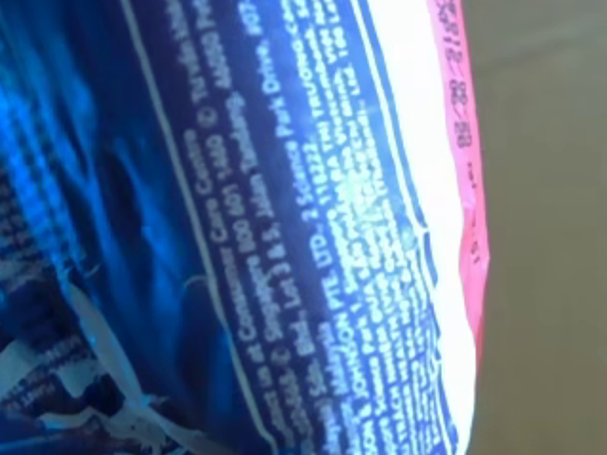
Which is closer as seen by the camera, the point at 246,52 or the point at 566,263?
the point at 246,52

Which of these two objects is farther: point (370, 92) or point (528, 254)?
point (528, 254)

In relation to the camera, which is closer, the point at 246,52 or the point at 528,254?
the point at 246,52

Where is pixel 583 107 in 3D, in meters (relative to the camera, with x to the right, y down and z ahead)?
(0.110, -0.047, 0.237)

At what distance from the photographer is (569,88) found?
0.766 feet

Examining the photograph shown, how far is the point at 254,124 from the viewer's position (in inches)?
2.43

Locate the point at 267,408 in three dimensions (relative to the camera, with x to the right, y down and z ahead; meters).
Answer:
(-0.004, 0.019, 0.063)

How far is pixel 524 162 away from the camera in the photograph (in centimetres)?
24.9

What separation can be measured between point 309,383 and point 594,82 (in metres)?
0.216

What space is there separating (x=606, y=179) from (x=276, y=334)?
23.4cm

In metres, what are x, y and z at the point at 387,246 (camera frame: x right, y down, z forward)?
(0.009, 0.002, 0.066)

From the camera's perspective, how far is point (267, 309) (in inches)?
2.46

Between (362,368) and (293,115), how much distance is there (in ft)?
0.088

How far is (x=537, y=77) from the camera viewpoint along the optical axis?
231mm

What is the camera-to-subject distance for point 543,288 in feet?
0.927

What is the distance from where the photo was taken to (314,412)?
62 millimetres

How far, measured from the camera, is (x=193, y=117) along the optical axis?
0.062 meters

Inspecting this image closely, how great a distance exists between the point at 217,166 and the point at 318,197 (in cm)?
1.0

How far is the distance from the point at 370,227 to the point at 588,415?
0.325 metres

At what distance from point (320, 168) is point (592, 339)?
28.6 cm

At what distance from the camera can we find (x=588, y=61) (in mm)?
229
